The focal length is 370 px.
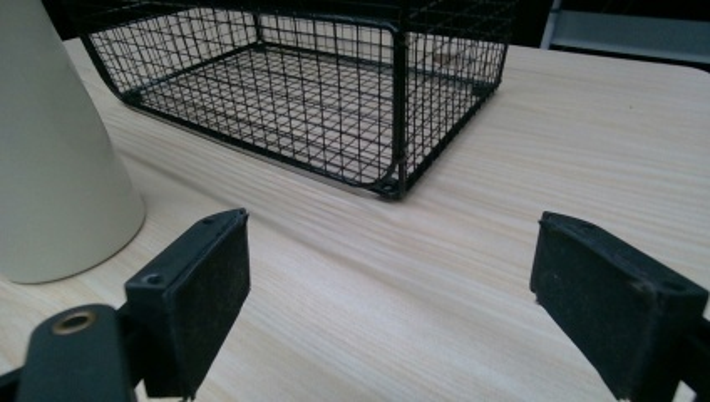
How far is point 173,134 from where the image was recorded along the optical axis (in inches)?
12.19

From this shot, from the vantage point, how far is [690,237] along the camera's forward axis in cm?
19.7

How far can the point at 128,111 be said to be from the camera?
35.1cm

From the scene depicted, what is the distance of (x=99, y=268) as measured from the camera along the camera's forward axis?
0.195 metres

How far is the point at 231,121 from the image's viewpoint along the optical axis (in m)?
0.323

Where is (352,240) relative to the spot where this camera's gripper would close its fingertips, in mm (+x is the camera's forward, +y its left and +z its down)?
(92, 10, 16)

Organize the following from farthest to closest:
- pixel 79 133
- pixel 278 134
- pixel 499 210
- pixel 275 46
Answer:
pixel 275 46, pixel 278 134, pixel 499 210, pixel 79 133

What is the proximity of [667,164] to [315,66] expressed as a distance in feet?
1.115

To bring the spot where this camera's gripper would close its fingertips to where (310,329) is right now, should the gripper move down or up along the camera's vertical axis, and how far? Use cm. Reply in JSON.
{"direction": "down", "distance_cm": 5.1}

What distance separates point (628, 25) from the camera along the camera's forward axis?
148.3 centimetres

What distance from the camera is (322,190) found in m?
0.242

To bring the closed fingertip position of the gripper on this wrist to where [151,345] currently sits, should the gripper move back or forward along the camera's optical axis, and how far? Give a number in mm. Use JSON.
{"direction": "back", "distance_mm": 50}

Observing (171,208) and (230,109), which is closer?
(171,208)

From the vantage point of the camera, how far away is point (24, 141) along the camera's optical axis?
0.502 ft

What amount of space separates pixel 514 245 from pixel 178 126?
288 millimetres

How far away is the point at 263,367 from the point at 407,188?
133 mm

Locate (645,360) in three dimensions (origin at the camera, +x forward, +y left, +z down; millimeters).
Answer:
(62, -50, 27)

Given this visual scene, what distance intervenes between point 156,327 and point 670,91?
449mm

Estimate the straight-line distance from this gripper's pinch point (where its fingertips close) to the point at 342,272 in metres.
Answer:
0.082

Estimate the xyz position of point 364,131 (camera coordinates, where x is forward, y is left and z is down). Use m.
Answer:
(0.297, -0.008, -0.056)

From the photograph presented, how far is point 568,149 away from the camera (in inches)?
10.58

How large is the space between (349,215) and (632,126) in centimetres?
24.7

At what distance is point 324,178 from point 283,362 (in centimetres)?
13.1

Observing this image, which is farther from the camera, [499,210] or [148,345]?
[499,210]

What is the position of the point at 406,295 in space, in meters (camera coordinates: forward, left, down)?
(0.175, -0.025, 0.046)

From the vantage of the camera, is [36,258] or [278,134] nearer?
[36,258]

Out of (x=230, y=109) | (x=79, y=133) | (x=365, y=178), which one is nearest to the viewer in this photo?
(x=79, y=133)
